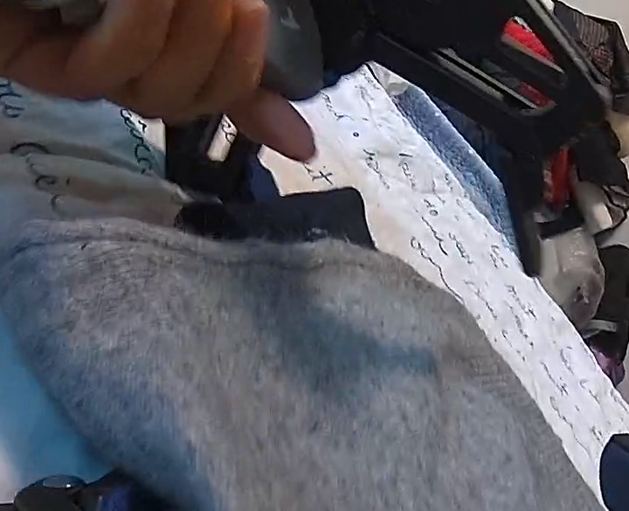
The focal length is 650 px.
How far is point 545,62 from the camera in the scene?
0.203 metres

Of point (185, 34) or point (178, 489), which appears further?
point (185, 34)

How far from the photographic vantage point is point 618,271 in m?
2.102

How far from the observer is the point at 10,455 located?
0.392 feet

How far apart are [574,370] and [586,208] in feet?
5.286

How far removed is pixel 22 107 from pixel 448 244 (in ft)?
1.099

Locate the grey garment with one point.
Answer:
(318, 386)

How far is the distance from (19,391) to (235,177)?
153mm

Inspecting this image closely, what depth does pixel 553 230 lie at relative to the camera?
1.972m

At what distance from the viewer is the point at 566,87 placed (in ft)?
0.656

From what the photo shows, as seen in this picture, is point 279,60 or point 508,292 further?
point 508,292

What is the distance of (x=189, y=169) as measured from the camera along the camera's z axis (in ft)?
0.840

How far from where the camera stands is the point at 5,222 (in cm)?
16.4

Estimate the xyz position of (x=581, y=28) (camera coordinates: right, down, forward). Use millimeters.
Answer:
(834, -743, 1891)

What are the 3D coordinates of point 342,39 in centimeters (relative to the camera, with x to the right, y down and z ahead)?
(0.9, -8.2, 24.0)

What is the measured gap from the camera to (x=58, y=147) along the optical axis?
0.683 ft

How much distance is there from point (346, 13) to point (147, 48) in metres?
0.087
